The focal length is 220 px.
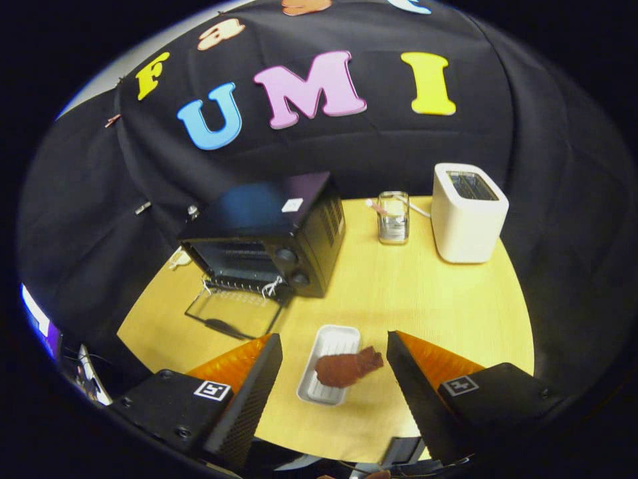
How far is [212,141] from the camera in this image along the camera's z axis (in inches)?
29.95

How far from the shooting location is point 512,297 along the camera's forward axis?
0.887ft

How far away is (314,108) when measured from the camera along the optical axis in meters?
0.604

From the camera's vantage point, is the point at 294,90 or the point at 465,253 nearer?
the point at 465,253

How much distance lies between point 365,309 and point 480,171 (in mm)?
433

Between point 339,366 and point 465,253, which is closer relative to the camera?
point 339,366

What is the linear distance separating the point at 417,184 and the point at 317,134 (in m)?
0.411

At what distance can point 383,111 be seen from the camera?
1.838 feet

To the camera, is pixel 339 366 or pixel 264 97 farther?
pixel 264 97

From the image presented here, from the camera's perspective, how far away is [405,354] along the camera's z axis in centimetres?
9.8

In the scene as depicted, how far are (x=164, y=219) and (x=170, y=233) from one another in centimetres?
10.7

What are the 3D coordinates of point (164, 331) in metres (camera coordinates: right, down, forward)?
(-0.437, 0.284, 0.437)

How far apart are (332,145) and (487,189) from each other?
1.752ft

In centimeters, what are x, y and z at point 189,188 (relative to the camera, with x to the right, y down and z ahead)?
(-65.6, -29.9, 92.9)

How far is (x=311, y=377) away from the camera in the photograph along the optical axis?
26.4 cm

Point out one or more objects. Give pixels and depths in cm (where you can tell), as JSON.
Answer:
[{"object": "clear glass", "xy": [393, 217]}, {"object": "white ridged tray", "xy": [337, 340], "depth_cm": 31.0}]

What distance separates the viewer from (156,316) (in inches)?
19.57

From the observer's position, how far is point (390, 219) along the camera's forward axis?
0.482 metres
